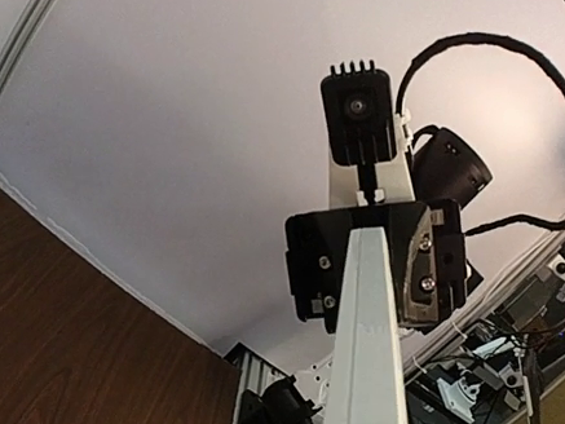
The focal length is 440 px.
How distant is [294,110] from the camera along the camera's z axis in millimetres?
714

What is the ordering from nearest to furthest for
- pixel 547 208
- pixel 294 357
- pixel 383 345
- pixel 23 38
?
pixel 383 345
pixel 23 38
pixel 547 208
pixel 294 357

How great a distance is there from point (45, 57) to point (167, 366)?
0.596m

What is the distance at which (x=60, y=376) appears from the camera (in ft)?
1.693

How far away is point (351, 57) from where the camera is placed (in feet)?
2.239

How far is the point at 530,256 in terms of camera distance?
756 millimetres

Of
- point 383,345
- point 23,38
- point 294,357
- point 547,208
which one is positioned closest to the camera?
point 383,345

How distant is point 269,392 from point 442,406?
94.5cm

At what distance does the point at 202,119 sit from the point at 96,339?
399mm

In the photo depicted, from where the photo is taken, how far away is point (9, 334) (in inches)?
19.99

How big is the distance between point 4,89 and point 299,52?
1.857ft

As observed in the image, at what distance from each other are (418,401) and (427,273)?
4.166 feet

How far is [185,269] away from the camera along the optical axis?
0.811 meters

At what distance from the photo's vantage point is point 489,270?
0.779 metres

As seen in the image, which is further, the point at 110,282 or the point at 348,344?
the point at 110,282

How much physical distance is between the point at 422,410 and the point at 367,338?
1.393 metres

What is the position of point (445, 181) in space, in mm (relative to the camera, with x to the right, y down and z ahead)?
(114, -22, 291)

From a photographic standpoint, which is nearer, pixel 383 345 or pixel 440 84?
pixel 383 345

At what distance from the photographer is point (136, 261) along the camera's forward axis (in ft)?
2.654

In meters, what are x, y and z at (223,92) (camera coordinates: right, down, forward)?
(-0.100, -0.200, 0.709)

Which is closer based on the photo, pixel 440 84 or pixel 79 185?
pixel 440 84

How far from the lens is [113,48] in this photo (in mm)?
689

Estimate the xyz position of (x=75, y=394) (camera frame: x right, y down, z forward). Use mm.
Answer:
(-287, 243, 513)
